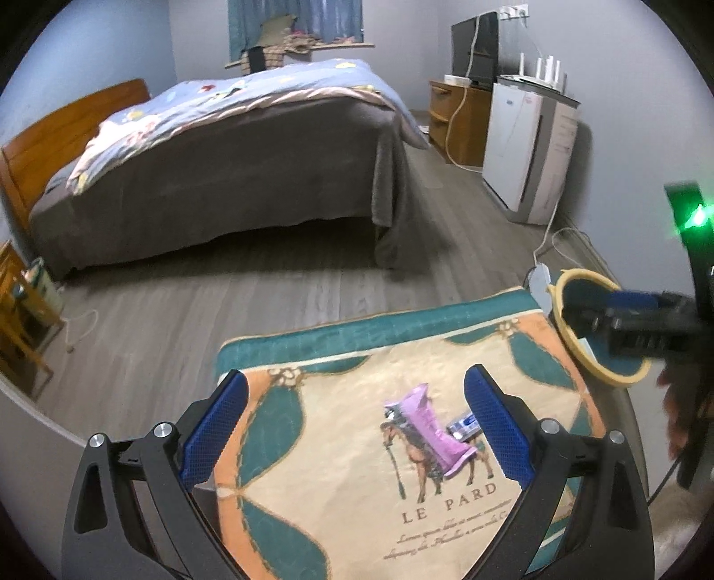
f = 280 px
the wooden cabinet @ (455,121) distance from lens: 125.8 centimetres
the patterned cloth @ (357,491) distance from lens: 24.7 centimetres
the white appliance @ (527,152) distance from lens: 79.4 centimetres
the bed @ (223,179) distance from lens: 67.3 centimetres
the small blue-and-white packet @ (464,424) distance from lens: 28.5 centimetres
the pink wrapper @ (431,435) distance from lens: 27.1 centimetres
